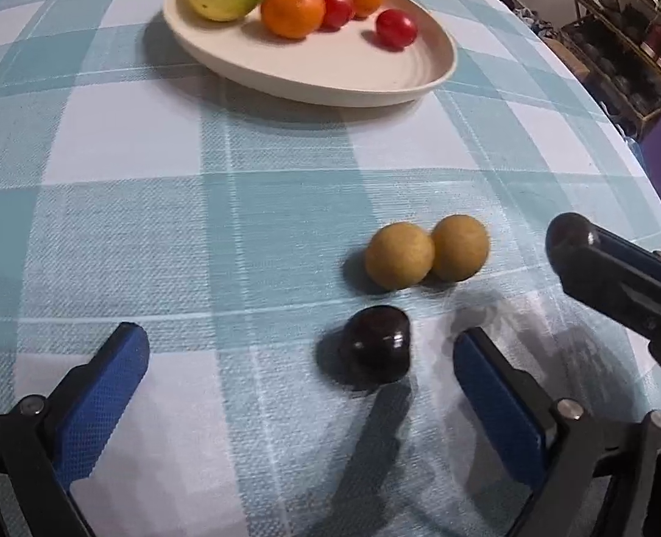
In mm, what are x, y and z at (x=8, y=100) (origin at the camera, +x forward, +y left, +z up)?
(140, 186, 91)

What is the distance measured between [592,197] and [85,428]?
1.022 feet

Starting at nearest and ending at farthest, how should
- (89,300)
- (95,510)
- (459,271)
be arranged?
1. (95,510)
2. (89,300)
3. (459,271)

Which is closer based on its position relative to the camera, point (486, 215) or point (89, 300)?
point (89, 300)

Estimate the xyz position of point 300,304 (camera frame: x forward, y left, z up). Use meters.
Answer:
(0.138, 0.011, -0.013)

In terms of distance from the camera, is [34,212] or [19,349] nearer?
[19,349]

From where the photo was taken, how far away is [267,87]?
0.529 ft

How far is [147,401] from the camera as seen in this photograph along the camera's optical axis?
0.11 meters

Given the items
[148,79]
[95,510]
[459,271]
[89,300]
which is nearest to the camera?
[95,510]

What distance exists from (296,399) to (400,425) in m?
0.04

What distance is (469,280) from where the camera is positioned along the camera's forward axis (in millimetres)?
162

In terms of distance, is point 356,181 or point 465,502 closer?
point 465,502

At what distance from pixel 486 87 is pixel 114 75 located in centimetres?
26.5

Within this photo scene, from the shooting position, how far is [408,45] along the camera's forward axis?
23.0 centimetres

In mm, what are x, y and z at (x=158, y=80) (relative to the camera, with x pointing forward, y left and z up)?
(171, 95, 102)

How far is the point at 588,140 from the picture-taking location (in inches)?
10.59

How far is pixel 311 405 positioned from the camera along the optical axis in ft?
0.40

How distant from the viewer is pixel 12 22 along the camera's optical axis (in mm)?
168

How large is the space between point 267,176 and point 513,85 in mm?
249

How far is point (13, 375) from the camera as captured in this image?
0.310ft

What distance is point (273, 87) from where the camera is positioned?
0.524 ft

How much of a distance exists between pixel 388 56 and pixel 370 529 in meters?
0.27

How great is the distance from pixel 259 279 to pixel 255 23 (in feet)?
0.61
